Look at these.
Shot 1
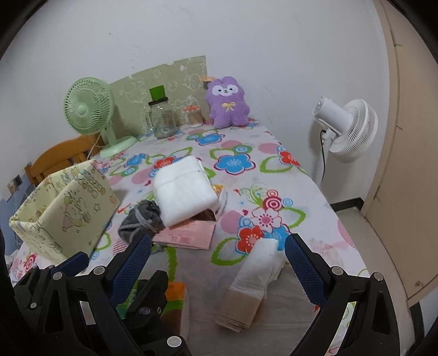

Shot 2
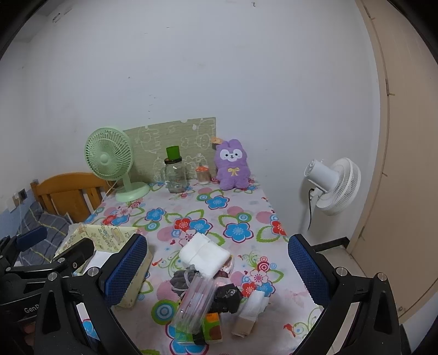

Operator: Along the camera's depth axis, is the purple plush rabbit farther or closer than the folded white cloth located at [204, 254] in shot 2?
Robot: farther
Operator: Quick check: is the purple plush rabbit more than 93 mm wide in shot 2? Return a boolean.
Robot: true
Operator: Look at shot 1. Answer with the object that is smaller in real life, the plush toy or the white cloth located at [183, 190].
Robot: the white cloth
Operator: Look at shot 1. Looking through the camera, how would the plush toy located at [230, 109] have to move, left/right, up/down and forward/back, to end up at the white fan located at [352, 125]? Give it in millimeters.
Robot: right: 457 mm, then down: 24 mm, then back: 61 mm
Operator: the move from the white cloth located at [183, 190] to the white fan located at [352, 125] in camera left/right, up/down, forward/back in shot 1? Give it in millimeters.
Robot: right: 539 mm, then up: 234 mm, then forward: 248 mm
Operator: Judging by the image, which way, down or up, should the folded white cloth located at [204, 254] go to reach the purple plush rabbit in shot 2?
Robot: up
